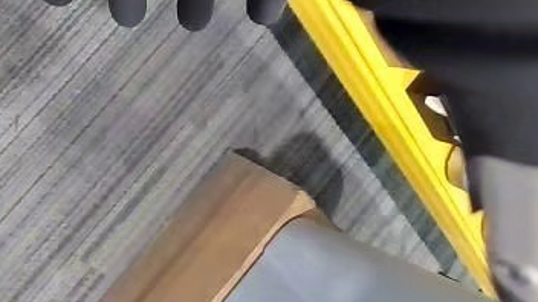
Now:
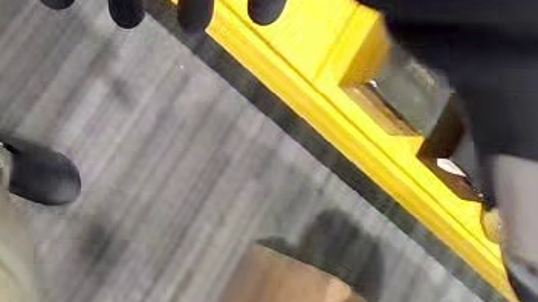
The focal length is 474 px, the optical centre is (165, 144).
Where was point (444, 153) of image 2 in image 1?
[434, 93]
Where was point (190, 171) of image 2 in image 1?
[182, 69]
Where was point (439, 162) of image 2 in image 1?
[427, 99]
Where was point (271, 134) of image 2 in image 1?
[267, 48]
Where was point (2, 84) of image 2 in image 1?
out of view
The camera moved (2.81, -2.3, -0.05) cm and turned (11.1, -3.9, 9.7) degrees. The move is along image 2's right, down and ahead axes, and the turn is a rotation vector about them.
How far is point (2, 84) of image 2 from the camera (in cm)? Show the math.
In image 1: out of view, so can't triangulate
Depth ≈ 61.3 cm
